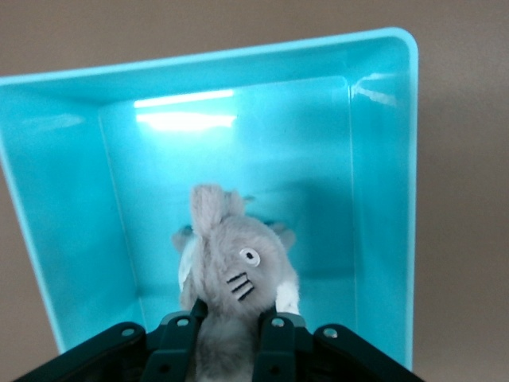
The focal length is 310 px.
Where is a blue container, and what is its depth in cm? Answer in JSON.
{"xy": [382, 199], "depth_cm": 22.3}
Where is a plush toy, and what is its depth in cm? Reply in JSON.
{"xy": [235, 270], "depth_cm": 13.0}
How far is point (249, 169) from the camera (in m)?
0.281
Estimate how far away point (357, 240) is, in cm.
28.9
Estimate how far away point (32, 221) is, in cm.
19.7
